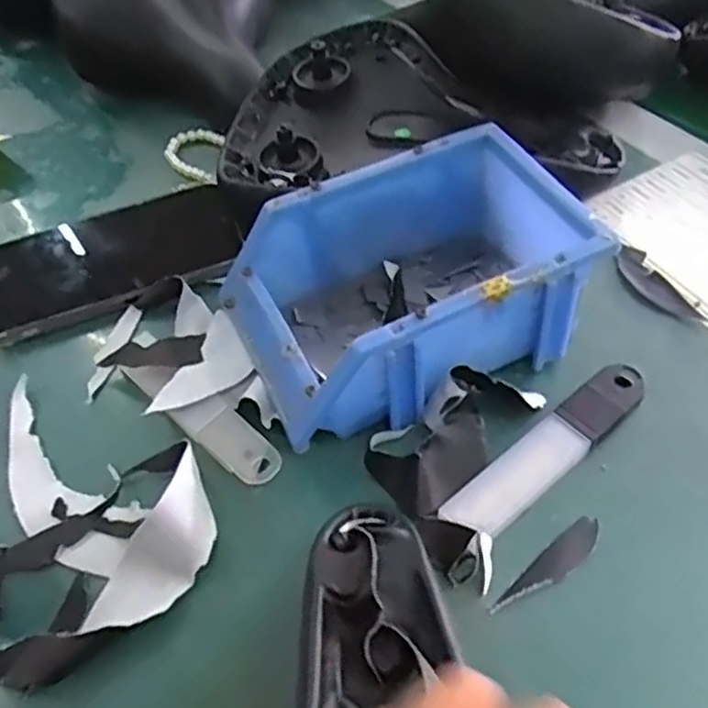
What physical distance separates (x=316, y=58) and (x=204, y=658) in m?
0.393

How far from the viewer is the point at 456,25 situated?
0.456m

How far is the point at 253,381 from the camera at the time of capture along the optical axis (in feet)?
1.288

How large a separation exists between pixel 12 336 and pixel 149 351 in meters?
0.098

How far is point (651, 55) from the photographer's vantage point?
439 mm

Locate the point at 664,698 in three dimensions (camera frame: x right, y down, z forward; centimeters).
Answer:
(12.4, 13.7, 28.7)

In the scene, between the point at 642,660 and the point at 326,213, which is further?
the point at 326,213

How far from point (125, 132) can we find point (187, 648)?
0.439m

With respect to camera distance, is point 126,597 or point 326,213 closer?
point 126,597

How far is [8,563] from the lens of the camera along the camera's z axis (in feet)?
1.128

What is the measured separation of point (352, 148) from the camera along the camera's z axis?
18.34 inches

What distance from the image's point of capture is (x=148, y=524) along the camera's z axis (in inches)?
12.71

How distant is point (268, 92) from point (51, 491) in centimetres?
31.9

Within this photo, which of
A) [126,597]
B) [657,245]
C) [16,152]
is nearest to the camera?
[126,597]

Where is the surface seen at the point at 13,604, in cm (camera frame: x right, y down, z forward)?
(-15.9, 11.7, 33.5)

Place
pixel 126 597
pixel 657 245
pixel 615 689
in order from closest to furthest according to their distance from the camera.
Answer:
pixel 615 689
pixel 126 597
pixel 657 245

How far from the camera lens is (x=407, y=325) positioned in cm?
32.2

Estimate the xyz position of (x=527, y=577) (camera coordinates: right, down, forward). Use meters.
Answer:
(0.078, 0.100, 0.322)

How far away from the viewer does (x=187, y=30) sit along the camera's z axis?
2.014 feet

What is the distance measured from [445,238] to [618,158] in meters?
0.122

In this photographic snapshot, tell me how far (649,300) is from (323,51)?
10.78 inches

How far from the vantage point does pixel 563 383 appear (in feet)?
1.246

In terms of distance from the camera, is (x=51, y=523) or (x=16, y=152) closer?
(x=51, y=523)
